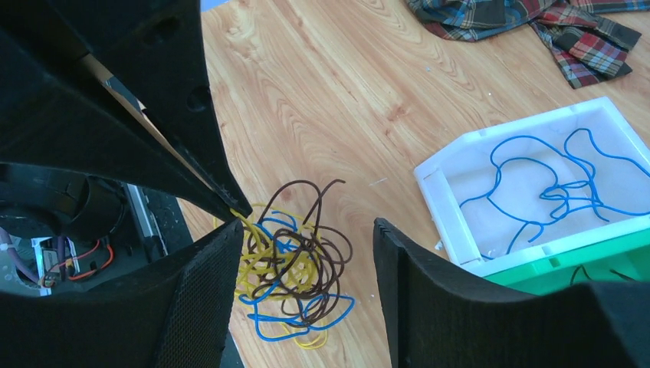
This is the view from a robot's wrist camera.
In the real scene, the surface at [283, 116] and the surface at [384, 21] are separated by 21.0 cm, point to point.
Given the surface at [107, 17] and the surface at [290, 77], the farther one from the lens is the surface at [290, 77].
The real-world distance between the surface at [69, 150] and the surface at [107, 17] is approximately 3.2 cm.
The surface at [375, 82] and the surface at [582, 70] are 25.5 cm apart.
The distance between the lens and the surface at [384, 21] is 47.3 cm.
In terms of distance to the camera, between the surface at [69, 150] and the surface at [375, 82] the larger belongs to the surface at [375, 82].
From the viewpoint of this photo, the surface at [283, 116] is 42.1 cm away.
